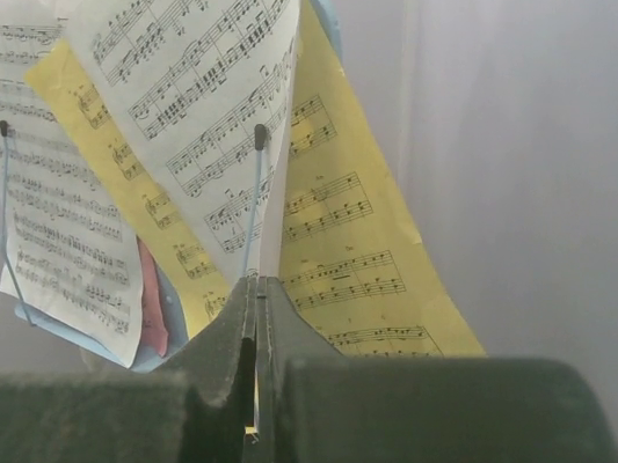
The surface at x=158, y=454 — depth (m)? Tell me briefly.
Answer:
The surface at x=158, y=454 is at a depth of 0.030 m.
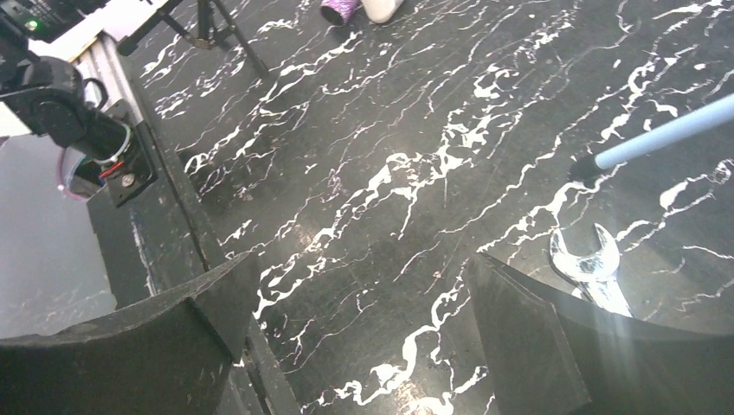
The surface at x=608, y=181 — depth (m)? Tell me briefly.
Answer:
The surface at x=608, y=181 is at a depth of 0.303 m.
